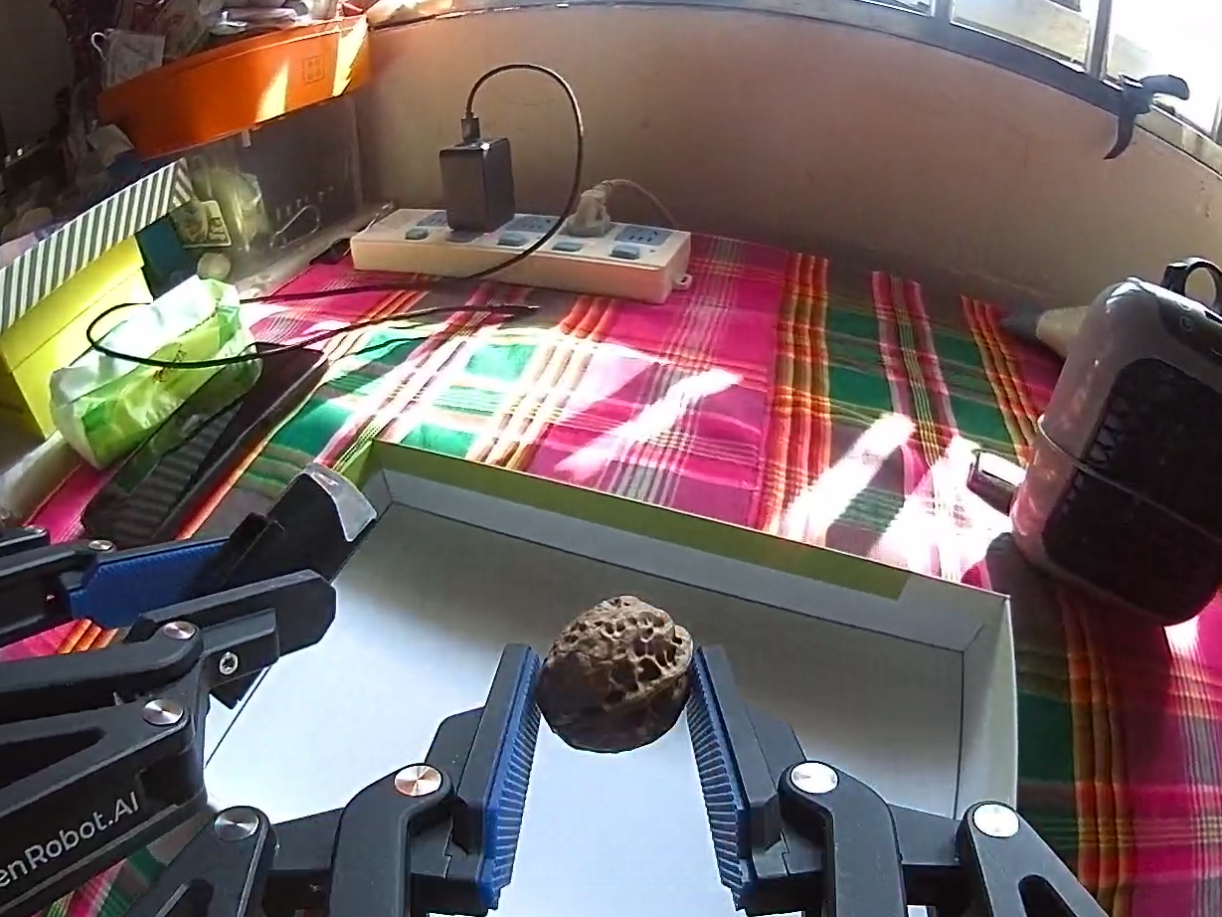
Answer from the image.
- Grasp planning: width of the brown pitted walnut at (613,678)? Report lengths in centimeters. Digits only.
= 2.7
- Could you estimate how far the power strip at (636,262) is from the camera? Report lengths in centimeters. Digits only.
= 35.9
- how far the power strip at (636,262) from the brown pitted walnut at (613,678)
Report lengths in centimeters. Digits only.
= 31.5
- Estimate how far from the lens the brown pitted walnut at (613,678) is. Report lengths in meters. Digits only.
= 0.104
